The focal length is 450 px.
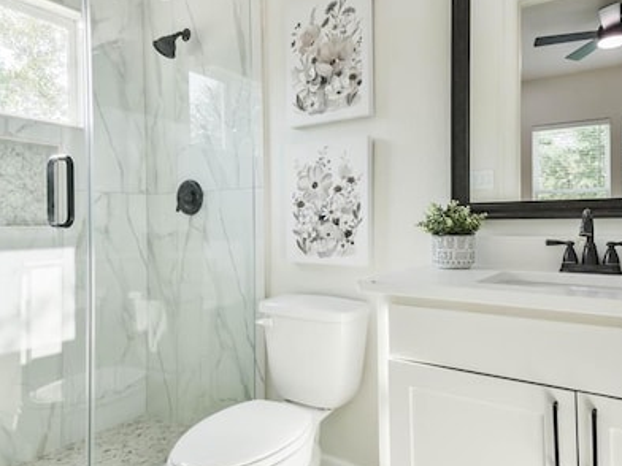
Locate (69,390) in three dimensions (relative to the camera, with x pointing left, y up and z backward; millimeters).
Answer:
(990, -650, -1923)

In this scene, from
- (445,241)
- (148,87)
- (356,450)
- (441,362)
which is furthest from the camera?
(148,87)

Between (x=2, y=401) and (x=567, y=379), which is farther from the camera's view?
(x=2, y=401)

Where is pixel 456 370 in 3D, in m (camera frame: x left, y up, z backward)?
(-0.34, -0.31, -1.00)

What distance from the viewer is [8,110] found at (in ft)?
6.07

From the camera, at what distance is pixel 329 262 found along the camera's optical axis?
1.72 metres

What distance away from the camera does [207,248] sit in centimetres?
204

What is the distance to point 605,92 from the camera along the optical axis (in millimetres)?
1211

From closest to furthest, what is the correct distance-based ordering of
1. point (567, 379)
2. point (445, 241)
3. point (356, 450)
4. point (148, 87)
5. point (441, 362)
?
point (567, 379) → point (441, 362) → point (445, 241) → point (356, 450) → point (148, 87)

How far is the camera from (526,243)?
1314 mm

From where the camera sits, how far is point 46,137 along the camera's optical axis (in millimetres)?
1932

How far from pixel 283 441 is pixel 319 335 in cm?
37

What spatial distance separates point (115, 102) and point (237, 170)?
579 mm

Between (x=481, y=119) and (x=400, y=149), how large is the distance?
0.96ft

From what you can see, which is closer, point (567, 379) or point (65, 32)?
point (567, 379)

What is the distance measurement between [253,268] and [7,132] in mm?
1101

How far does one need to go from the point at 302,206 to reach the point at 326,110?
0.39m

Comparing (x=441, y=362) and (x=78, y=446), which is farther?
(x=78, y=446)

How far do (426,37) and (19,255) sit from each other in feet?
5.78

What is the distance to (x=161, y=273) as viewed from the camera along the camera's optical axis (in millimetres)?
2102

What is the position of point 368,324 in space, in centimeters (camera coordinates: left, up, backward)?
(-22, -34, -164)

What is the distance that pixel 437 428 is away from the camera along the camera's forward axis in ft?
3.38

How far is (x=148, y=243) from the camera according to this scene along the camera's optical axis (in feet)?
6.93
